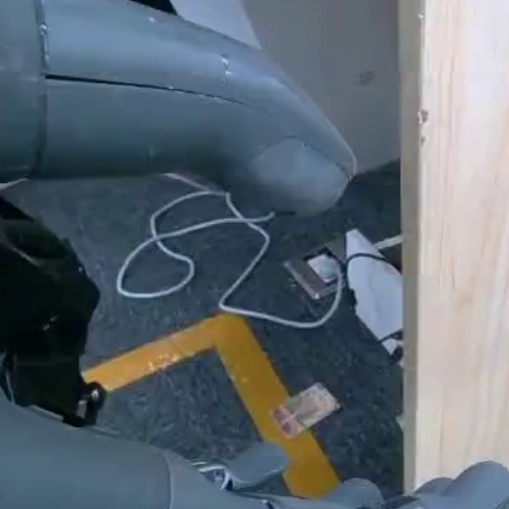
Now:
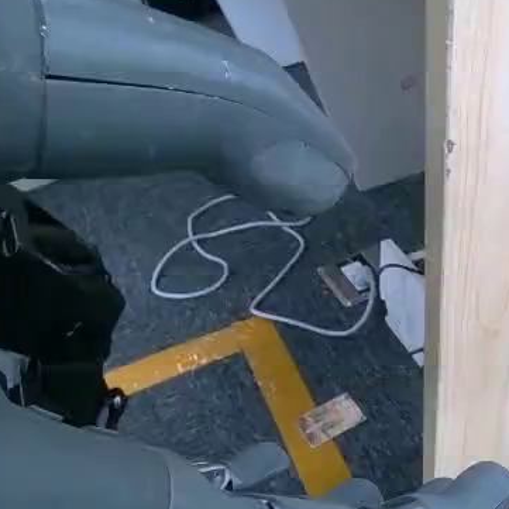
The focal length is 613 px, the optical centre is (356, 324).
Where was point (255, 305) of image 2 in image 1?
[224, 301]
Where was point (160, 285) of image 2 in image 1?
[125, 285]
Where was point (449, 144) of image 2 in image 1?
[423, 114]
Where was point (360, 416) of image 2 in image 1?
[334, 405]
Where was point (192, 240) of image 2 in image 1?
[156, 240]
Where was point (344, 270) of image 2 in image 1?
[311, 263]
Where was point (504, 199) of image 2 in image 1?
[474, 167]
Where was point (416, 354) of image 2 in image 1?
[386, 341]
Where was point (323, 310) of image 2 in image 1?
[292, 304]
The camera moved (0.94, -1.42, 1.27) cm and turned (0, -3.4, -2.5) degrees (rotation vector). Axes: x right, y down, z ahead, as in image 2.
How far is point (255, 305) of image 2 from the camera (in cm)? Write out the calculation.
Match in image 1: (224, 301)
Lens distortion: small
Without the rotation = (224, 301) rotated by (0, 3.4, 2.5) degrees = (263, 296)
Parallax in y = 296 - 305 = -9 px, too small to triangulate
Depth by eye ≈ 100.4 cm
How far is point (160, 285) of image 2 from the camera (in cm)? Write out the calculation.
Match in image 1: (125, 285)
Lens distortion: small
Without the rotation = (125, 285) rotated by (0, 3.4, 2.5) degrees = (168, 277)
Parallax in x = 168 - 160 = 8 px, too small to triangulate
Depth by eye ≈ 105.4 cm
